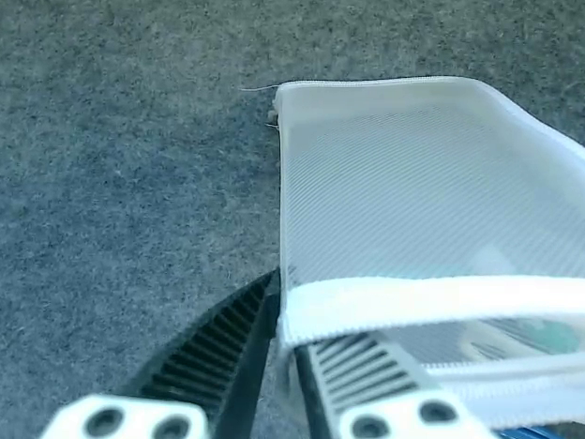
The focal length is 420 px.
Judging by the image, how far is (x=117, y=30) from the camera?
346 millimetres

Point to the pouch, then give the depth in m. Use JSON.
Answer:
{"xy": [416, 201], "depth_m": 0.271}

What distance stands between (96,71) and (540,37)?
35.1 cm

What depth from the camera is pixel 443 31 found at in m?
0.332

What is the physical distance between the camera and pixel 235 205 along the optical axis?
313 mm

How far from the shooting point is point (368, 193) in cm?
27.5

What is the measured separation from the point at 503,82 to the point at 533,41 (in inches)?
1.71

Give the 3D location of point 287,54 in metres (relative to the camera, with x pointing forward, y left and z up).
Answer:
(0.335, 0.004, 0.130)

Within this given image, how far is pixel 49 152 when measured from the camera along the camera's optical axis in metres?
0.328

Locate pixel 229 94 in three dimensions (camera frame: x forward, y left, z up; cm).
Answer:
(33.2, 5.0, 9.8)

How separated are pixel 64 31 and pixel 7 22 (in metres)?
0.051

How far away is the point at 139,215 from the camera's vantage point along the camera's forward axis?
31.3cm

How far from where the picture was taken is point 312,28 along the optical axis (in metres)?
0.339

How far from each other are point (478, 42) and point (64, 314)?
36.9cm

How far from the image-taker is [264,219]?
0.309 metres
